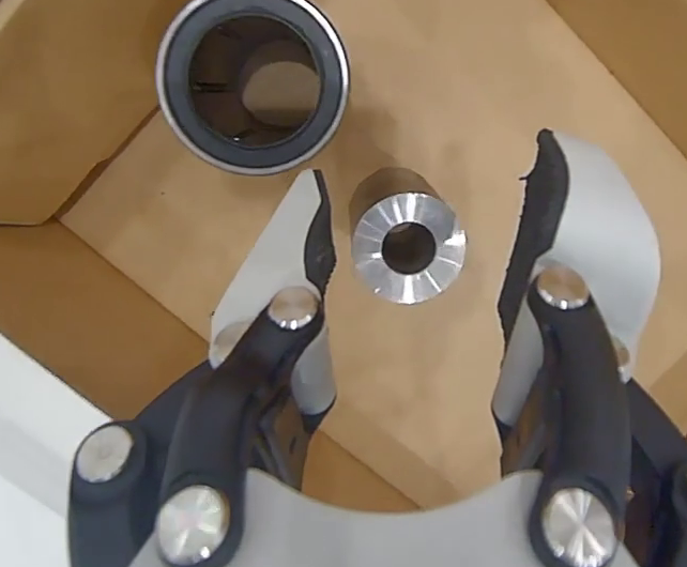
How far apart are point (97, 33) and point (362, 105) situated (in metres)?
0.093

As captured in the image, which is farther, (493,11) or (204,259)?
(204,259)

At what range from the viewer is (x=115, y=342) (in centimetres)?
19.4

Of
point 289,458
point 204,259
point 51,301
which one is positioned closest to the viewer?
point 289,458

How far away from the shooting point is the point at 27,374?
0.242 meters

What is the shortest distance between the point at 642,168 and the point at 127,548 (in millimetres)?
215

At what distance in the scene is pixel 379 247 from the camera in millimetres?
168

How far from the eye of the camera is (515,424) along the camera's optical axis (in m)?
0.091

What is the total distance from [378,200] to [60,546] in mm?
230

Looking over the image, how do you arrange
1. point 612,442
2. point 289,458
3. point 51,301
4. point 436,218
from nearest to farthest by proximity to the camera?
point 612,442 → point 289,458 → point 436,218 → point 51,301

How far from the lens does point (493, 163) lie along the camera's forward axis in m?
0.203

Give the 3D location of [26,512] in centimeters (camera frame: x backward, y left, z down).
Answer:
(-26.8, 14.2, 10.2)

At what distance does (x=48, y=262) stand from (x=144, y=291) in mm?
39

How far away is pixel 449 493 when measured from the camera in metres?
0.260

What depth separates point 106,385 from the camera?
17.7 cm

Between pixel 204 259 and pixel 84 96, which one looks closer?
pixel 84 96

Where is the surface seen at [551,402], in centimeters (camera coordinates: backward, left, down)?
(-7.5, -3.0, 1.7)

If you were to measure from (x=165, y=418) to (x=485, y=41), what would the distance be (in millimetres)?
171

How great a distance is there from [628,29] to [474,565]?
0.547 feet

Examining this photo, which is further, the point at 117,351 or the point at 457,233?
the point at 117,351

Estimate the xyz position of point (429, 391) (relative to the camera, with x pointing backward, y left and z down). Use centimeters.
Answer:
(-24.3, -3.9, 4.8)

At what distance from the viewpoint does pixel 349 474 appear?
241mm

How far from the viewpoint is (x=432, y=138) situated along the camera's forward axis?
20.1cm
